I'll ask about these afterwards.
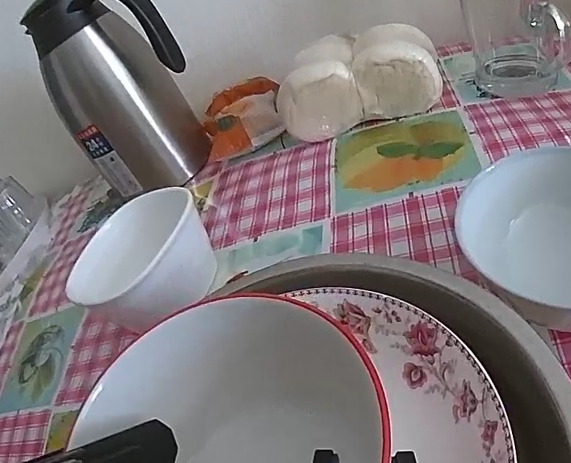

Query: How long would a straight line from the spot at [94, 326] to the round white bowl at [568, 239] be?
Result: 0.375 metres
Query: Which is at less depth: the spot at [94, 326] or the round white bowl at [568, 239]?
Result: the round white bowl at [568, 239]
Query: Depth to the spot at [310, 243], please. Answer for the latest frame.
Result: 0.326 metres
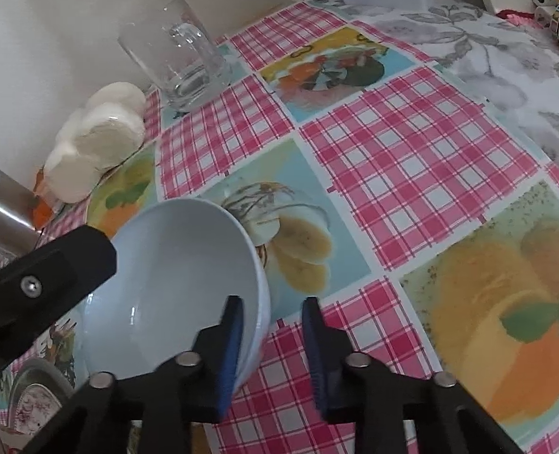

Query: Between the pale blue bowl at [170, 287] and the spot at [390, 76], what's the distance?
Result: 0.220 metres
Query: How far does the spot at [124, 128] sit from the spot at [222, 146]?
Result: 0.133 metres
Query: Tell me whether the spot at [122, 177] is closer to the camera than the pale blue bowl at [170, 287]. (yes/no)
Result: no
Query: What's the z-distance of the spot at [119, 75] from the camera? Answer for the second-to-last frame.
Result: 0.428 metres
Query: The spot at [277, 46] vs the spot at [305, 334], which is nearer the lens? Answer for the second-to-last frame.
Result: the spot at [305, 334]
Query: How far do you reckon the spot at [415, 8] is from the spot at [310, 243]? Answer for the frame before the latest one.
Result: 0.391 metres
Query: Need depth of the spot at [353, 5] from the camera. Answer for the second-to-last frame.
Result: 0.535 metres
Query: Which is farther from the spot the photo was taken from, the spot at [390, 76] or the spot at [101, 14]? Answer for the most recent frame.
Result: the spot at [101, 14]
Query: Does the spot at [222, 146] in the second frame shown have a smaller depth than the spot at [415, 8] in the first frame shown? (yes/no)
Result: yes
